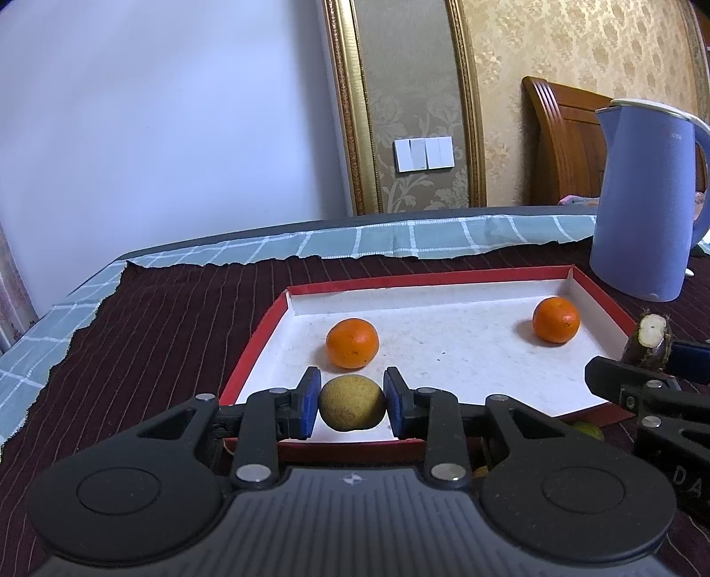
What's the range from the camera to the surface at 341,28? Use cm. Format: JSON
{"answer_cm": 63.4}
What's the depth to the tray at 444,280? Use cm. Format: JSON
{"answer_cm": 32.6}
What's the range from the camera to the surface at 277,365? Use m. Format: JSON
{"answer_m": 0.282}
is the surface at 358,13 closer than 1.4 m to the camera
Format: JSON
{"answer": true}
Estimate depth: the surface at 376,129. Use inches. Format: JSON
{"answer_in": 31.2}
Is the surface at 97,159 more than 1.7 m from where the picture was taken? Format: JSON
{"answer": false}
